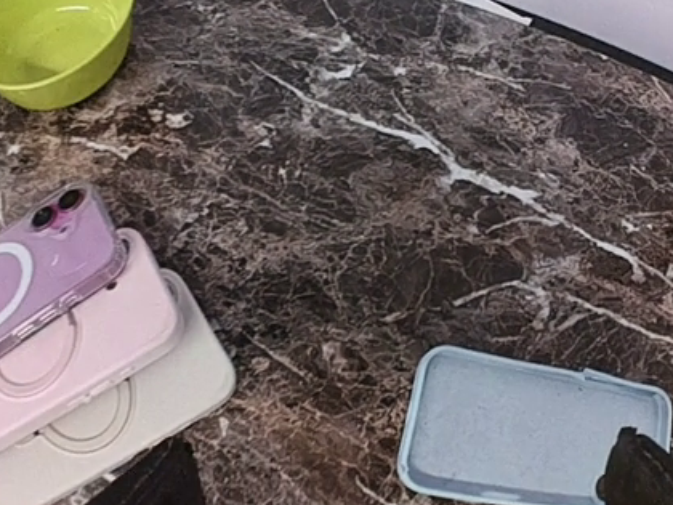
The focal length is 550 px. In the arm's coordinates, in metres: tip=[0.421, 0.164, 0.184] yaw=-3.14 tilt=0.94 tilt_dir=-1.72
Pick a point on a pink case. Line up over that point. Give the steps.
Pink case: pixel (117, 332)
Going straight down, the gripper lands at: (335, 462)
Offset right in the image ≈ -0.105 m
Offset up in the image ≈ 0.049 m
Image right, in the arm's axes = (cos(yaw), sin(yaw)) = (cos(-3.14), sin(-3.14)) = (-1.000, -0.002)
Image up, in the arm's axes = (-sin(yaw), cos(yaw)) = (0.002, -1.000)
Move = offset right · image right + offset up · image up = -0.105 · (-1.000, -0.002) + 0.049 · (0.002, -1.000) = (0.105, -0.049) m
Goal = tip + move = (0.421, 0.164) + (0.105, -0.049) = (0.526, 0.115) m
Length of the move = √(0.105² + (-0.049)²) = 0.116 m
Already lined up (within 0.02 m)? 0.116 ≥ 0.02, so no
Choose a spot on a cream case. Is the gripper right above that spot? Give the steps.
Cream case: pixel (185, 385)
Going straight down, the gripper lands at: (335, 462)
Offset right in the image ≈ -0.074 m
Offset up in the image ≈ 0.031 m
Image right, in the arm's axes = (cos(yaw), sin(yaw)) = (cos(-3.14), sin(-3.14)) = (-1.000, -0.002)
Image up, in the arm's axes = (-sin(yaw), cos(yaw)) = (0.002, -1.000)
Move = offset right · image right + offset up · image up = -0.074 · (-1.000, -0.002) + 0.031 · (0.002, -1.000) = (0.074, -0.031) m
Goal = tip + move = (0.421, 0.164) + (0.074, -0.031) = (0.495, 0.133) m
Length of the move = √(0.074² + (-0.031)²) = 0.080 m
Lined up (within 0.02 m)? 0.080 ≥ 0.02, so no
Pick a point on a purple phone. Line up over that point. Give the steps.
Purple phone: pixel (50, 260)
Going straight down, the gripper lands at: (335, 462)
Offset right in the image ≈ -0.149 m
Offset up in the image ≈ 0.080 m
Image right, in the arm's axes = (cos(yaw), sin(yaw)) = (cos(-3.14), sin(-3.14)) = (-1.000, -0.002)
Image up, in the arm's axes = (-sin(yaw), cos(yaw)) = (0.002, -1.000)
Move = offset right · image right + offset up · image up = -0.149 · (-1.000, -0.002) + 0.080 · (0.002, -1.000) = (0.149, -0.080) m
Goal = tip + move = (0.421, 0.164) + (0.149, -0.080) = (0.570, 0.084) m
Length of the move = √(0.149² + (-0.080)²) = 0.169 m
Already lined up (within 0.02 m)? 0.169 ≥ 0.02, so no
